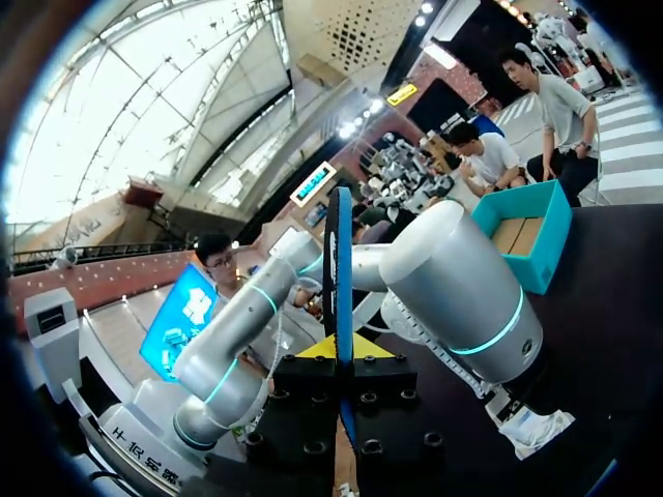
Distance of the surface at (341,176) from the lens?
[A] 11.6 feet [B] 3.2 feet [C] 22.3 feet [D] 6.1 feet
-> C
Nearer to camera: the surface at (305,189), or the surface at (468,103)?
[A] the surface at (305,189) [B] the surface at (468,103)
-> B
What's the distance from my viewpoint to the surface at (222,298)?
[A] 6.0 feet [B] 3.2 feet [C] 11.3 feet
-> B
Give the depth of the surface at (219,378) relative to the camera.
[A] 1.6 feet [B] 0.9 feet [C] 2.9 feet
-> B
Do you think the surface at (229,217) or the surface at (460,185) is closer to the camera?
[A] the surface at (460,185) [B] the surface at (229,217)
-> A
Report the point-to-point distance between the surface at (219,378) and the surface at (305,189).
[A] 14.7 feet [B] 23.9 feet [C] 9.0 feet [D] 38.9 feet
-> B
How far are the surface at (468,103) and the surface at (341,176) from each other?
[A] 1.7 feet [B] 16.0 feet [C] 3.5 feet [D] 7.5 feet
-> B
